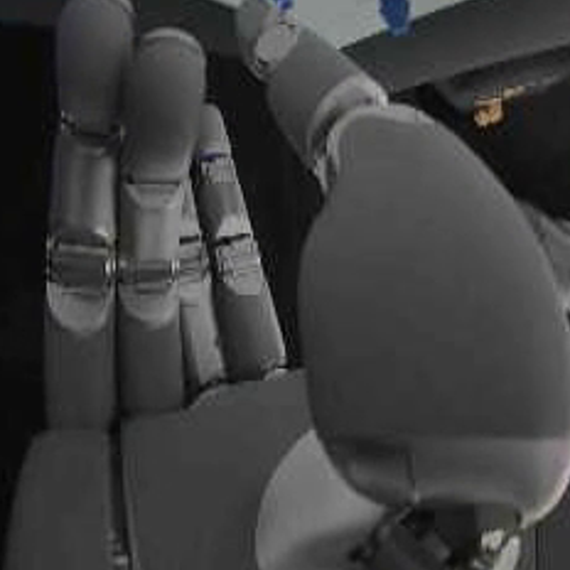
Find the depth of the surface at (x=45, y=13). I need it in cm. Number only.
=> 12.0
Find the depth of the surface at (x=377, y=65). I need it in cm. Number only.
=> 37.1
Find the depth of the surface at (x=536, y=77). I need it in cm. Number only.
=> 94.6
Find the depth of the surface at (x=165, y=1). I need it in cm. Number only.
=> 14.9
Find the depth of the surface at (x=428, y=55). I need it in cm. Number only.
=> 36.5
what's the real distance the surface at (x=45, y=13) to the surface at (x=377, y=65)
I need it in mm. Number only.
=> 371
